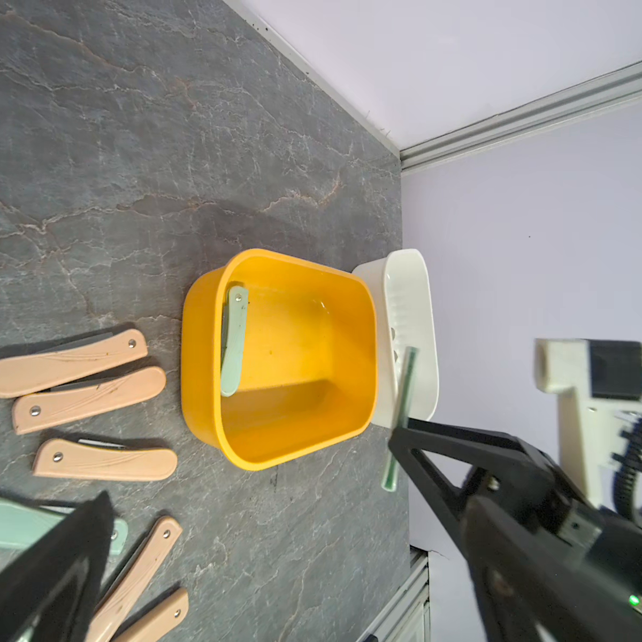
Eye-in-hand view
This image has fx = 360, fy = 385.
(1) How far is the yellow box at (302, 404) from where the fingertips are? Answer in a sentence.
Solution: The straight-line distance between the gripper tips and the yellow box is 32.2 cm.
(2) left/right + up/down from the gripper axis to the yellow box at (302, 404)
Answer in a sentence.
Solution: The sideways and vertical offset from the gripper's axis to the yellow box at (302, 404) is 3.0 cm right and 18.3 cm down.
